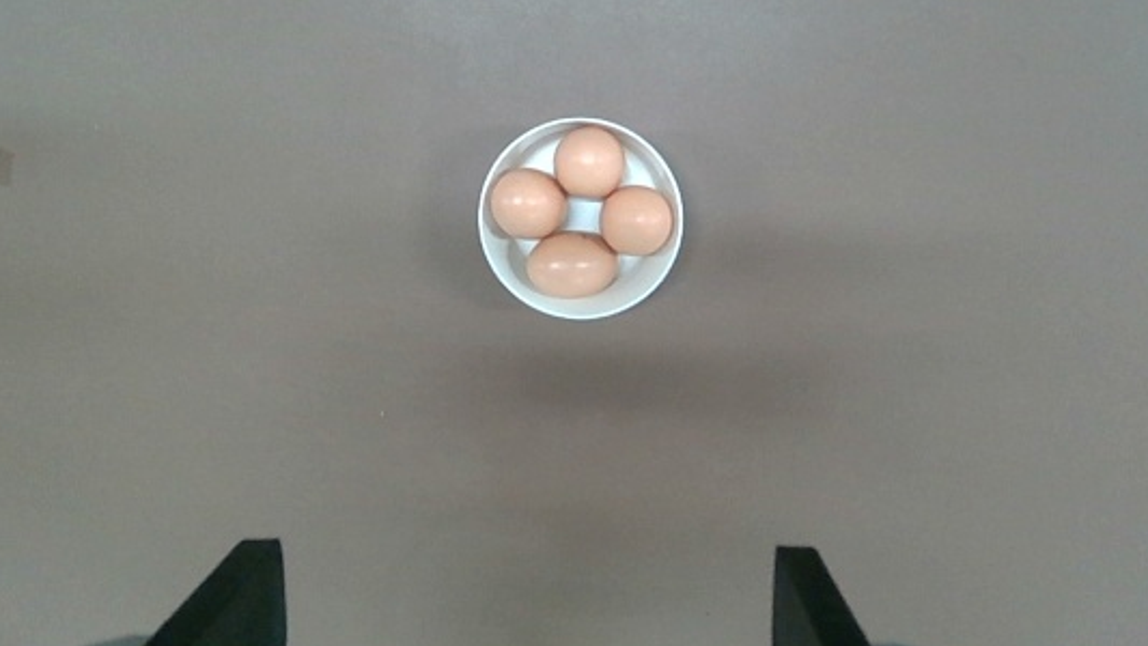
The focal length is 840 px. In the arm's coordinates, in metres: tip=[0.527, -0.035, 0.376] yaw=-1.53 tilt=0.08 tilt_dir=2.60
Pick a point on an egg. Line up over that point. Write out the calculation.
Egg: at (574, 265)
Going straight down, the gripper lands at: (593, 256)
Error right in the picture ≈ -0.011 m
Error up in the picture ≈ -0.005 m
Picture right, in the arm's axes = (cos(yaw), sin(yaw)) = (cos(-1.53), sin(-1.53)) = (0.041, -0.999)
Picture up, in the arm's axes = (-sin(yaw), cos(yaw)) = (0.999, 0.041)
Move = error right × picture right + error up × picture up = -0.011 × (0.041, -0.999) + (-0.005) × (0.999, 0.041) = (-0.005, 0.011) m
Target = tip + move = (0.527, -0.035) + (-0.005, 0.011) = (0.522, -0.024) m
Distance to move = √((-0.005)² + 0.011²) = 0.012 m
Lined up to begin with (within 0.02 m)? 0.012 < 0.02, so yes
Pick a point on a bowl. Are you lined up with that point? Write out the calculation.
Bowl: at (530, 149)
Going straight down, the gripper lands at: (593, 256)
Error right in the picture ≈ -0.038 m
Error up in the picture ≈ 0.062 m
Picture right, in the arm's axes = (cos(yaw), sin(yaw)) = (cos(-1.53), sin(-1.53)) = (0.041, -0.999)
Picture up, in the arm's axes = (-sin(yaw), cos(yaw)) = (0.999, 0.041)
Move = error right × picture right + error up × picture up = -0.038 × (0.041, -0.999) + 0.062 × (0.999, 0.041) = (0.060, 0.041) m
Target = tip + move = (0.527, -0.035) + (0.060, 0.041) = (0.587, 0.006) m
Distance to move = √(0.060² + 0.041²) = 0.073 m
Lined up (within 0.02 m)? 0.073 ≥ 0.02, so no
